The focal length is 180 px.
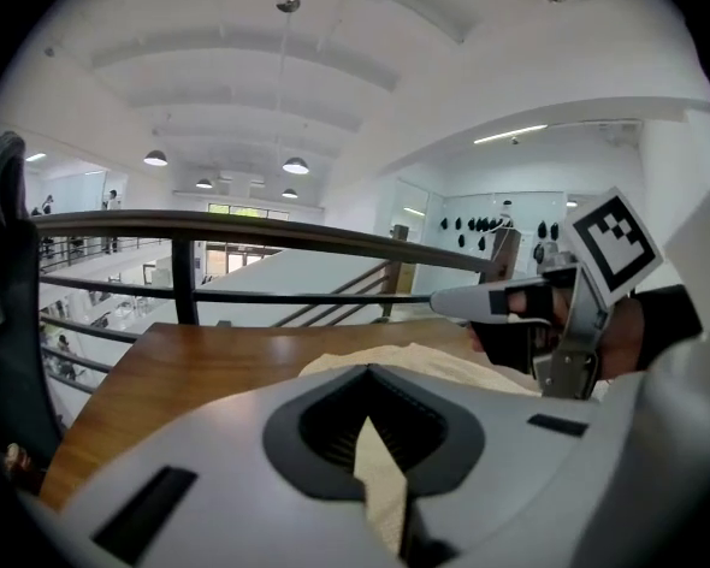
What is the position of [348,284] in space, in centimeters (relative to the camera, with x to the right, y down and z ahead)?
(-8.4, 0.8, 226.7)

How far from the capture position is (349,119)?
9.479ft

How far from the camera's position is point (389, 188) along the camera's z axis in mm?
3045

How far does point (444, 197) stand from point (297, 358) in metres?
4.423

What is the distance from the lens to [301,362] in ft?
1.207

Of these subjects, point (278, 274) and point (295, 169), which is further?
point (295, 169)

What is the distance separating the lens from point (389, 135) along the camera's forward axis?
2.254 metres

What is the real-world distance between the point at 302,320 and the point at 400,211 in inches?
111.01

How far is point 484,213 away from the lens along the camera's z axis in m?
2.774

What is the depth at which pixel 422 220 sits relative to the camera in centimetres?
375.0

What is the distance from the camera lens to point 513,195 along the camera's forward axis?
7.343 feet

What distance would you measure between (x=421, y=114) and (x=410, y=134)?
0.912 feet

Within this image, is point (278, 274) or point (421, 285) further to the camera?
point (421, 285)

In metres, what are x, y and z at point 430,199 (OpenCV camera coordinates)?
(1.650, -1.875, 3.575)

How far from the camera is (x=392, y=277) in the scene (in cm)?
238.0

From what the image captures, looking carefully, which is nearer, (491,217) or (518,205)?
(518,205)

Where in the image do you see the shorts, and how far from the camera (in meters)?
[424,362], 0.387 meters

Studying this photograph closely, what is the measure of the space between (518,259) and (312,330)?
10.761 ft
